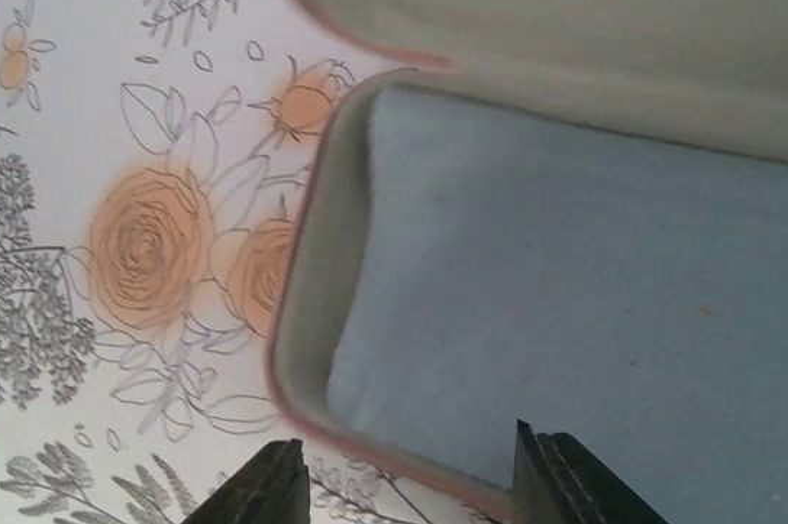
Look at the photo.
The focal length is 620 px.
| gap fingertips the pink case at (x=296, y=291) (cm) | 5.2 |
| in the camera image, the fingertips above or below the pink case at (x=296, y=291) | below |
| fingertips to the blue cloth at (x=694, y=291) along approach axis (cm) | 2.0 |
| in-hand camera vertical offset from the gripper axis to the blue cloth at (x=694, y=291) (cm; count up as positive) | +2.1 |
